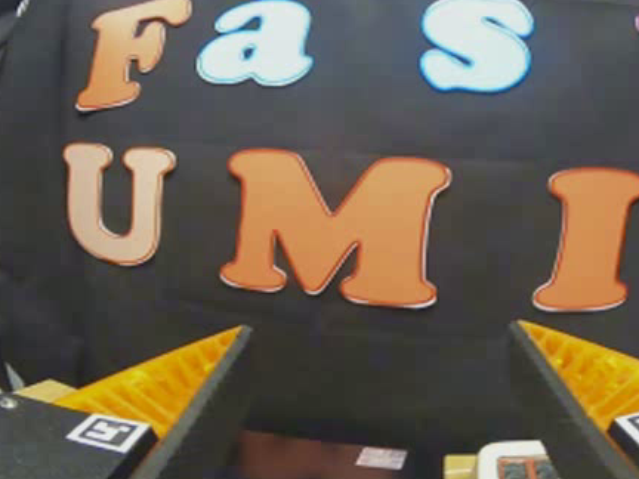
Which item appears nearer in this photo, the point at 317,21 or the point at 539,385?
the point at 539,385

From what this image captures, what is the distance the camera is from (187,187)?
0.971 m

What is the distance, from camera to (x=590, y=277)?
2.623 feet

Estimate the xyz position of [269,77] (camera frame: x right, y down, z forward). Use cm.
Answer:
(-10.8, -37.4, 93.5)

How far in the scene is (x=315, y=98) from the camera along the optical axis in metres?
0.911

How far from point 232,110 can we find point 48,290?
69.6 centimetres

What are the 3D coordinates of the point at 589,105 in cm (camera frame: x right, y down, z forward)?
(51.9, -28.3, 79.5)

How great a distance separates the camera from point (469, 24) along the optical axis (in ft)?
2.768

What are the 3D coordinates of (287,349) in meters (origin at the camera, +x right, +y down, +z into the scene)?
(-0.065, 0.246, 0.919)

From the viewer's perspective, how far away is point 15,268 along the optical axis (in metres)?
1.089

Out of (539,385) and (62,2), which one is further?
(62,2)

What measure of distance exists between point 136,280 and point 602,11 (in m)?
1.205

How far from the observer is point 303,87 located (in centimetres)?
91.7

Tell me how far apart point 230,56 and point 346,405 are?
0.851 metres

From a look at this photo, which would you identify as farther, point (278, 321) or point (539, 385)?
point (278, 321)

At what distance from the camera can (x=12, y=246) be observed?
3.574 feet

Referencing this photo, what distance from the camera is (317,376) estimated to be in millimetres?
906

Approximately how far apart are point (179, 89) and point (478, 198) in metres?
0.679

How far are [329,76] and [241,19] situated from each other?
0.876 ft

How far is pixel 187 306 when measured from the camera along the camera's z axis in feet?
3.193

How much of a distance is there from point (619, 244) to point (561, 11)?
1.852 ft
